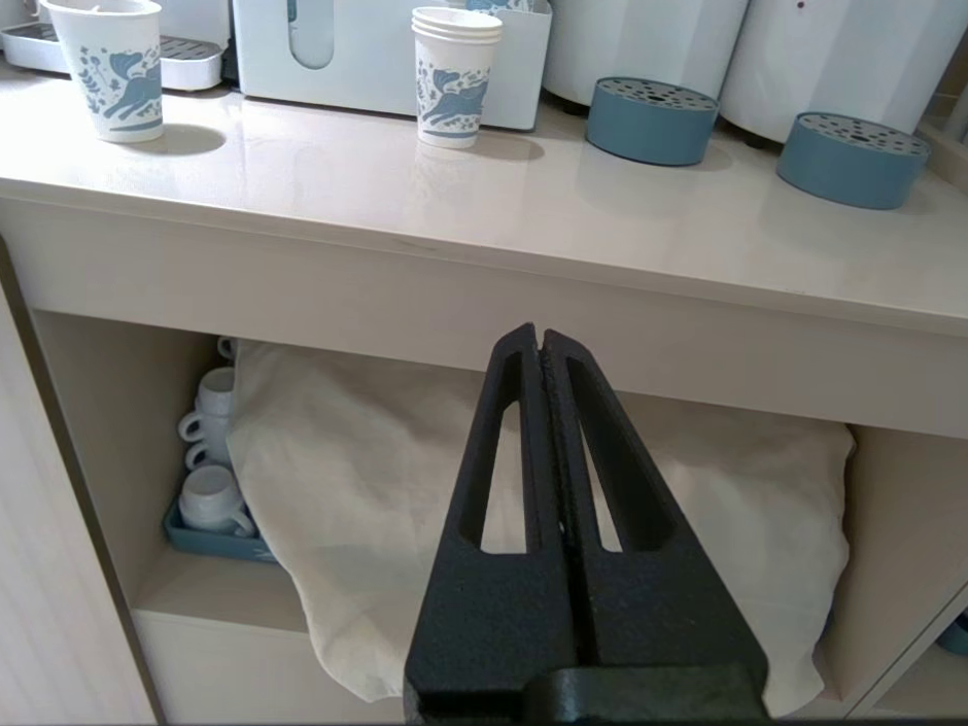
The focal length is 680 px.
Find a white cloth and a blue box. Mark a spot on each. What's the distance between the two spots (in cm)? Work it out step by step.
White cloth: at (350, 420), depth ≈ 75.6 cm
Blue box: at (208, 544), depth ≈ 79.2 cm
Difference in the image plane ≈ 22.8 cm
Depth difference = 79.2 - 75.6 = 3.6 cm
Total distance = sqrt(difference in the image plane^2 + depth difference^2) = sqrt(22.8^2 + 3.6^2) = 23.1 cm
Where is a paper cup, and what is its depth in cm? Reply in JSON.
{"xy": [107, 37], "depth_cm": 46.2}
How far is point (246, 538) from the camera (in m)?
0.793
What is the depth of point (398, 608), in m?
0.764
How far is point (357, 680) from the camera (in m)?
0.751
